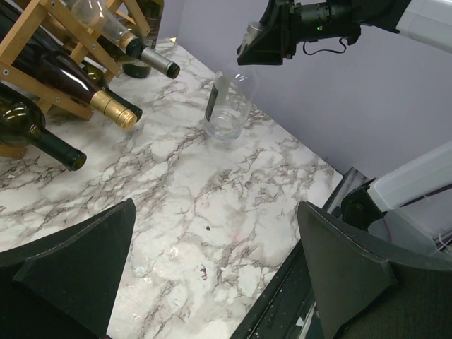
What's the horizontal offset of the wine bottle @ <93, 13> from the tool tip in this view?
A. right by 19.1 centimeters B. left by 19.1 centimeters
B

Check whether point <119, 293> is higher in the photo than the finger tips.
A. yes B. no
B

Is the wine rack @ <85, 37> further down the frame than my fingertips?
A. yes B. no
B

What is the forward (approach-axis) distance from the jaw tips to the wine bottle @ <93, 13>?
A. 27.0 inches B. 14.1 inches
B

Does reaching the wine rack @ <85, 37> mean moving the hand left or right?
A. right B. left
B

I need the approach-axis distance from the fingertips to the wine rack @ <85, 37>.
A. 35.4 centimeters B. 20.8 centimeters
A

